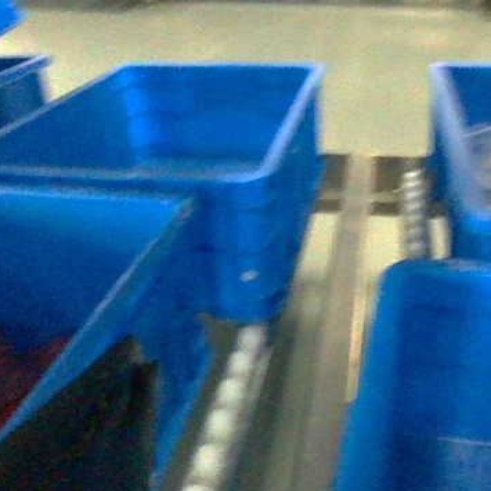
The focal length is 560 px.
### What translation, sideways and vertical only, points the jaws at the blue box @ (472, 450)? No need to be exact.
You point straight at the blue box @ (472, 450) after moving 0.11 meters to the right and 0.29 meters down.

